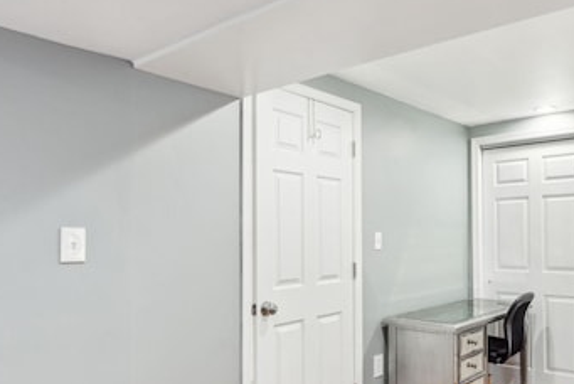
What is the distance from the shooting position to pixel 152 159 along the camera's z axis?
2.19m

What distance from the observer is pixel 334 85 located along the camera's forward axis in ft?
9.83

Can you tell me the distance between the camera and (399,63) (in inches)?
109

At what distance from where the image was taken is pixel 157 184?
2.19m

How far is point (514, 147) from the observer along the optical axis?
150 inches

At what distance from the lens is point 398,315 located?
321cm

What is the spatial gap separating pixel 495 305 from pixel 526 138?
1.34m

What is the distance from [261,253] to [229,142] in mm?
561

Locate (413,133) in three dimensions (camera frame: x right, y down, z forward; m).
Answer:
(0.93, -0.42, 3.53)

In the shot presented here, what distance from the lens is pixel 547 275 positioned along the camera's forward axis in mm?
3474

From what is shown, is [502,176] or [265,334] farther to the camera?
[502,176]

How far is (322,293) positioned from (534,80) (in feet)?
6.00

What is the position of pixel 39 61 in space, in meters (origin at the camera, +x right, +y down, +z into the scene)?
(-0.82, -0.43, 1.94)

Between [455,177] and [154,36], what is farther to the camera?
[455,177]

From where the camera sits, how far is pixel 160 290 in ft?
7.04

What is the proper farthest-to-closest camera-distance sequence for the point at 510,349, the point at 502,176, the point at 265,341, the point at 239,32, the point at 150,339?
the point at 502,176 > the point at 510,349 > the point at 265,341 > the point at 150,339 > the point at 239,32

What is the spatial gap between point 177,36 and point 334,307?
5.57 feet

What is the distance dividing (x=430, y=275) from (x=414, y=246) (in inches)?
11.6

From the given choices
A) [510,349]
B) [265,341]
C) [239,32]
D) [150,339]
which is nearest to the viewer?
[239,32]

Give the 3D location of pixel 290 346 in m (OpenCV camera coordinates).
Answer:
(0.02, 0.84, 2.62)

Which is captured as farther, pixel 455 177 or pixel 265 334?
pixel 455 177

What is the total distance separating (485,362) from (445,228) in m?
1.13

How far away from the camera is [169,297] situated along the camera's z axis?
7.10 feet
